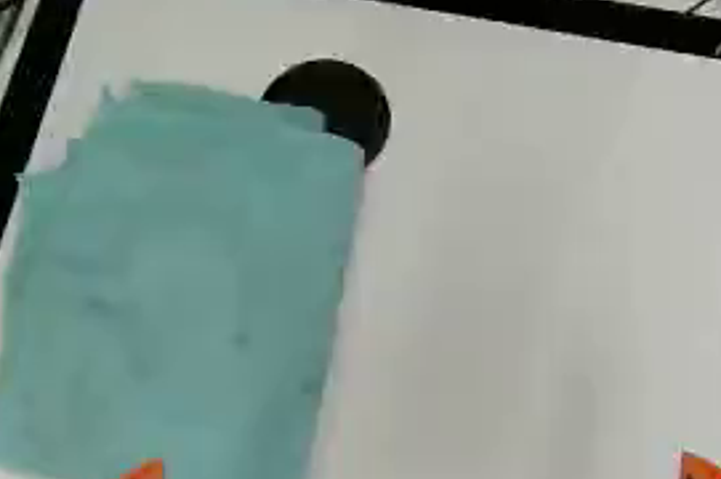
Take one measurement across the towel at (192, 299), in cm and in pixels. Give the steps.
Physical size ≈ 20.5 cm
Opposite edges: (8, 264), (334, 326)
Size in pixels = √((334 − 8)² + (326 − 264)²) = 332 px
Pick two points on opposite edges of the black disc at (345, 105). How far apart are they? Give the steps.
Physical size ≈ 8.0 cm
Opposite edges: (288, 68), (386, 132)
Size in pixels = √((386 − 288)² + (132 − 68)²) = 117 px
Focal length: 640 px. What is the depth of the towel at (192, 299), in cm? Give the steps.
Depth = focal length × physical size ÷ size in pixels = 640 × 20.5 ÷ 332 = 39.5 cm
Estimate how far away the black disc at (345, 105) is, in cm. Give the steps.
Depth = focal length × physical size ÷ size in pixels = 640 × 8.0 ÷ 117 = 43.8 cm
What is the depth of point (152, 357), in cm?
37.1
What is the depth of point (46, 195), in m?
0.394
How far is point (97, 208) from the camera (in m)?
0.390
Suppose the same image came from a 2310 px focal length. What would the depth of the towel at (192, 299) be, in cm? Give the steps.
Depth = focal length × physical size ÷ size in pixels = 2310 × 20.5 ÷ 332 = 142.6 cm
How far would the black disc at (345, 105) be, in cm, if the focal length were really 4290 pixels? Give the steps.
Depth = focal length × physical size ÷ size in pixels = 4290 × 8.0 ÷ 117 = 293.3 cm
